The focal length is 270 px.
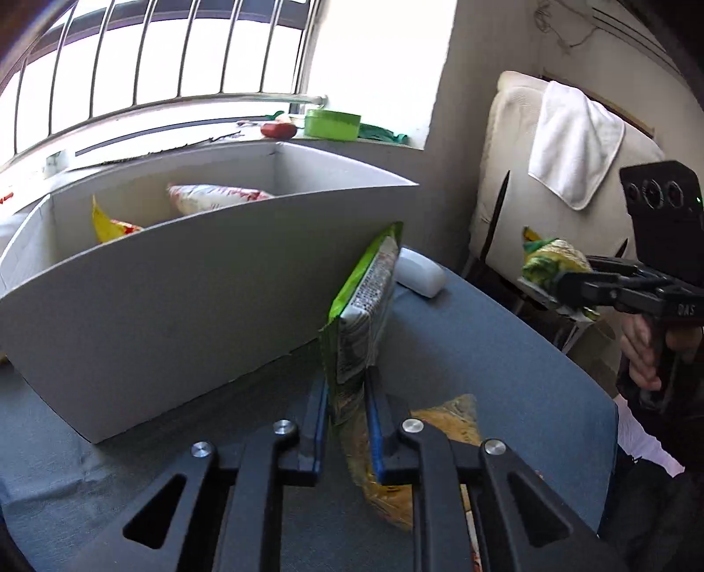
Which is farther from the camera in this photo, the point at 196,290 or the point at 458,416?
the point at 458,416

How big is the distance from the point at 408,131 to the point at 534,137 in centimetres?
33.2

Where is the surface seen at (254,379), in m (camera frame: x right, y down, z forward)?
(-0.066, 0.053, 0.179)

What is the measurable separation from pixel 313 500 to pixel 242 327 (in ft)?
0.36

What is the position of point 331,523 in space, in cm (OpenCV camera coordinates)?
(-0.9, 12.1, 11.4)

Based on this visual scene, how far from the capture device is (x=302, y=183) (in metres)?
0.28

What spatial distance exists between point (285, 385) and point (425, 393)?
10.5 centimetres

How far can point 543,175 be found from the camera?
41.9cm

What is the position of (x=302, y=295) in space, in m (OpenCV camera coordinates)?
(-0.028, -0.006, 0.173)

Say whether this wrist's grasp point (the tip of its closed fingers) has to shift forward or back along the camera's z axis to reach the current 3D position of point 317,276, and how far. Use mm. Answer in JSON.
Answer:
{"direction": "forward", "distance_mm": 40}

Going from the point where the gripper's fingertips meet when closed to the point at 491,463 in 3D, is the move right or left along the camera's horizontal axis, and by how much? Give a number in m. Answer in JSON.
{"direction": "right", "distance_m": 0.040}

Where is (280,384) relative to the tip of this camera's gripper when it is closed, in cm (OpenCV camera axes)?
(-4.7, 2.1, 5.1)

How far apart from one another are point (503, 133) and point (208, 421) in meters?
0.77

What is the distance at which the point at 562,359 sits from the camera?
24.9 centimetres

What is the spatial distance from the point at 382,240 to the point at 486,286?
116.2cm

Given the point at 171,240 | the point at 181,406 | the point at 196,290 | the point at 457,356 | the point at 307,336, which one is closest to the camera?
the point at 171,240

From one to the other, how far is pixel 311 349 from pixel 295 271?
0.255 feet

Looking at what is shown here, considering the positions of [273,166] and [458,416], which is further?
[273,166]

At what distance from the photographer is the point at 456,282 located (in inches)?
12.98

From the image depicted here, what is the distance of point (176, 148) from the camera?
0.23 meters

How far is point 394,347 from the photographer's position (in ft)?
0.75

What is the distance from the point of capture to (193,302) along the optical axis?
0.380 feet

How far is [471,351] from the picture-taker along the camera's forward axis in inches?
9.34

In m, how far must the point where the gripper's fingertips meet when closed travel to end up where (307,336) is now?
0.08

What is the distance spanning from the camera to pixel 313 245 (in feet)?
0.50

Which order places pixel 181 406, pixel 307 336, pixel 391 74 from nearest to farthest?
pixel 181 406 < pixel 307 336 < pixel 391 74

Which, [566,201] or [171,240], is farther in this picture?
[566,201]
